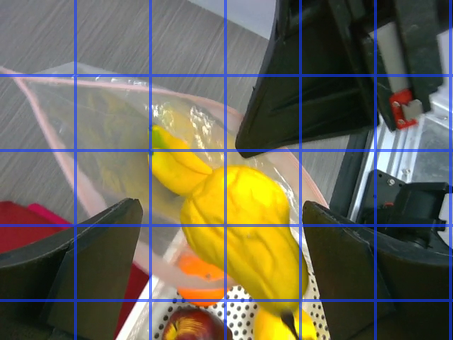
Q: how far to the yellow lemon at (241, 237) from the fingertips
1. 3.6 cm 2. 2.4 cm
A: 2. 2.4 cm
